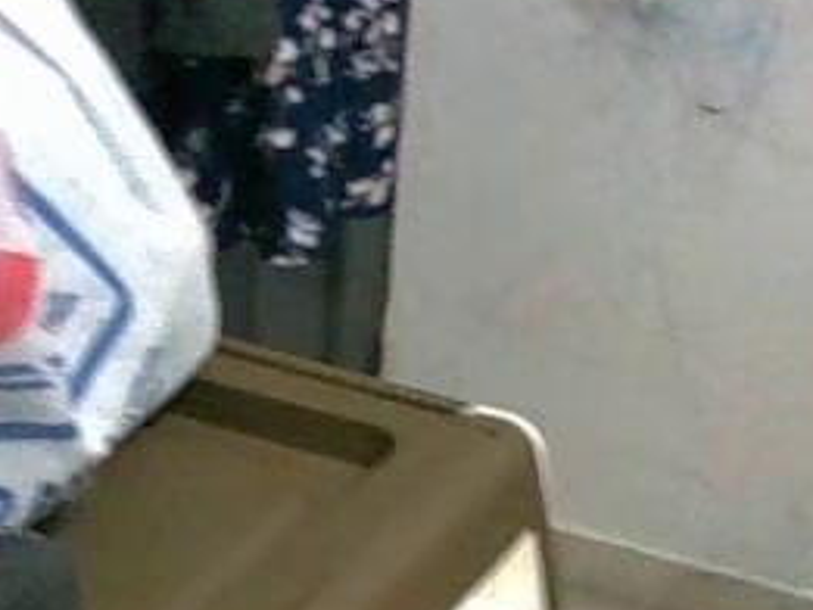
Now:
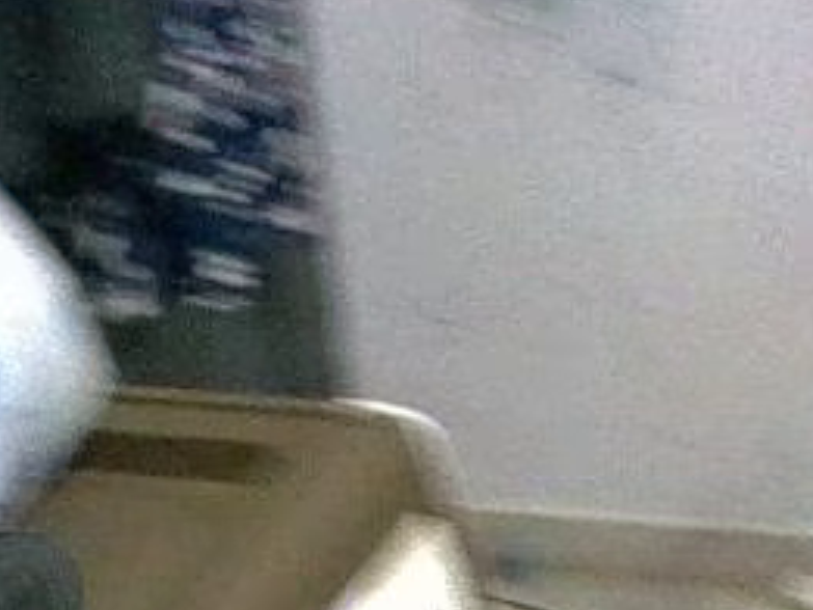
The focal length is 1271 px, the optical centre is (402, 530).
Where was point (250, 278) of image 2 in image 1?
[317, 239]
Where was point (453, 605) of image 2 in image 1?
out of view
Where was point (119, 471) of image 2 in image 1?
[226, 427]
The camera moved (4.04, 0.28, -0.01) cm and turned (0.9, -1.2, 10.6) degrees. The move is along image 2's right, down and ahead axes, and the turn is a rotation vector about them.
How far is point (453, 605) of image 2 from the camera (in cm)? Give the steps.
Same point in image 1: out of view, so can't triangulate
Depth ≈ 41.4 cm
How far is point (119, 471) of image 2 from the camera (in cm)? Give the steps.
Same point in image 1: (226, 427)
Lens distortion: small
With the camera's turn undone = (226, 427) rotated by (-0.9, 1.2, -10.6) degrees = (239, 479)
Shift in x = 239 - 119 = 120 px
Pixels from centre = 239 - 402 = -163 px
Depth = (focal length * move right - pixels from centre * move ahead) / shift = (1271 * 4.04 - (-163) * (-0.01)) / 120 = (5134.84 - 1.63) / 120 = 5133.21 / 120 = 42.8 cm
